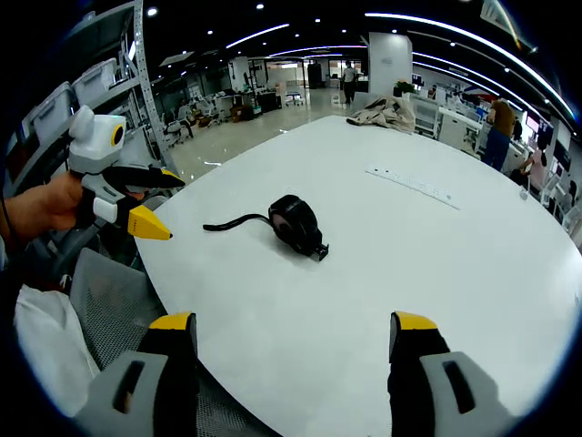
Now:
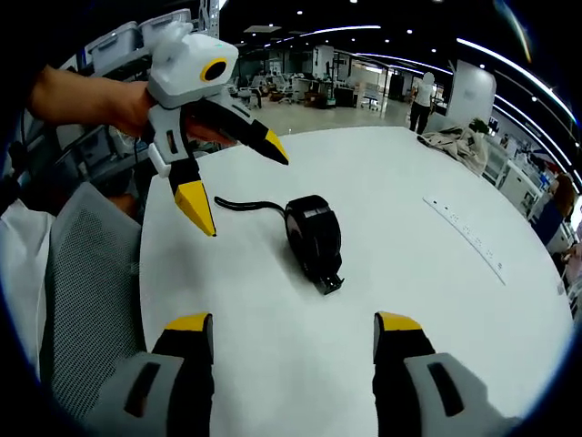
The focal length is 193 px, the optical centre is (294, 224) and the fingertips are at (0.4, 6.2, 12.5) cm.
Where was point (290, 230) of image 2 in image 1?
[278, 226]
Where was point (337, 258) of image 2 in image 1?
[317, 232]
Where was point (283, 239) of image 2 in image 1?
[272, 236]
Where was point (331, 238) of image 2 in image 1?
[309, 220]
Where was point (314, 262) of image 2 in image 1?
[303, 241]
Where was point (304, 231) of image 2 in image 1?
[290, 221]
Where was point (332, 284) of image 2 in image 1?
[321, 252]
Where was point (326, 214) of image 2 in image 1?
[300, 204]
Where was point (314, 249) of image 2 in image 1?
[301, 231]
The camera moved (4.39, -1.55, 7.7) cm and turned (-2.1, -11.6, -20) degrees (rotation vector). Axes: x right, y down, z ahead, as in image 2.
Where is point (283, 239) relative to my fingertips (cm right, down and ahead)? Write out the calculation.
Same point in image 1: (272, 236)
Lens distortion: small
Corrected for the turn = (272, 236) rotated by (2.1, 11.6, 20) degrees = (309, 228)
Parallax in x = 309 − 283 = 26 px
Pixels from centre = 309 − 294 = 15 px
Depth = (focal length × move right − pixels from centre × move ahead) ÷ parallax = (193 × 4.39 − 15 × 7.7) ÷ 26 = (847.27 − 115.5) ÷ 26 = 731.77 ÷ 26 = 28.1 cm
Right of the camera = (x − centre x) × depth ÷ focal length = (283 − 294) × 28.1 ÷ 193 = -1.6 cm
Down from the camera = (y − centre y) × depth ÷ focal length = (239 − 224) × 28.1 ÷ 193 = 2.2 cm
Offset = (right, down, depth) − fingertips = (-1.6, 2.2, 28.1) − (0.4, 6.2, 12.5) = (-2.0, -4.0, 15.6) cm
Would the fingertips close on that exact spot? no
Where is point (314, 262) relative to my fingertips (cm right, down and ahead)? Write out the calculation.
Same point in image 1: (303, 241)
Lens distortion: small
Corrected for the turn = (303, 241) rotated by (2.1, 11.6, 20) degrees = (337, 243)
Parallax in x = 337 − 314 = 23 px
Pixels from centre = 337 − 294 = 43 px
Depth = (focal length × move right − pixels from centre × move ahead) ÷ parallax = (193 × 4.39 − 43 × 7.7) ÷ 23 = (847.27 − 331.1) ÷ 23 = 516.17 ÷ 23 = 22.4 cm
Right of the camera = (x − centre x) × depth ÷ focal length = (314 − 294) × 22.4 ÷ 193 = 2.3 cm
Down from the camera = (y − centre y) × depth ÷ focal length = (262 − 224) × 22.4 ÷ 193 = 4.4 cm
Offset = (right, down, depth) − fingertips = (2.3, 4.4, 22.4) − (0.4, 6.2, 12.5) = (1.9, -1.8, 9.9) cm
Would the fingertips close on that exact spot? no
